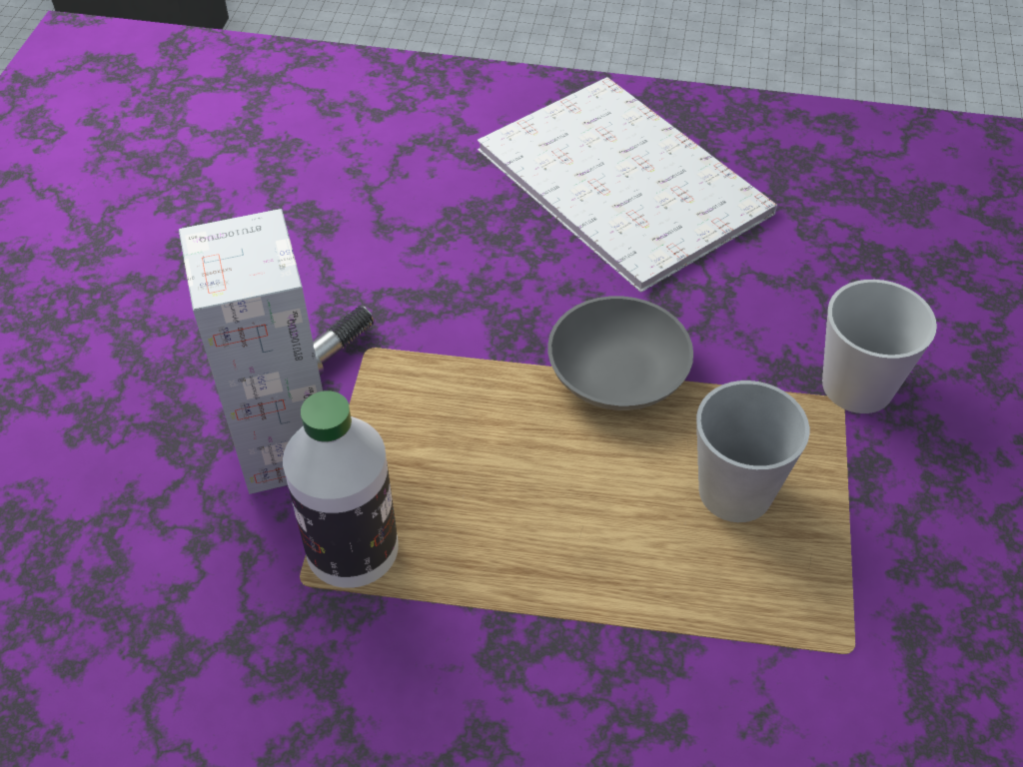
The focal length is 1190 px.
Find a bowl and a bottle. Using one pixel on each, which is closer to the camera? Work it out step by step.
Bowl: at (620, 353), depth: about 96.8 cm
Bottle: at (341, 493), depth: about 74.9 cm
Comparison: 74.9 < 96.8
Closer to the camera: bottle
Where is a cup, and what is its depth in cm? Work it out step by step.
Position in the image: (873, 330)
Edge pixels: (828, 396), (903, 287)
Span in pixels = sqrt((903 - 828)^2 + (396 - 287)^2) = 132 px
Physical span: about 10.1 cm
Depth = focal length * physical span / span in pixels = 1190 * 10.1 / 132 = 91.1 cm
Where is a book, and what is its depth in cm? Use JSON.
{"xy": [626, 182], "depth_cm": 109.0}
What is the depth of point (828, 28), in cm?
242.7
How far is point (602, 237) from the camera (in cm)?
104.4
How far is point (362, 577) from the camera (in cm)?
82.8
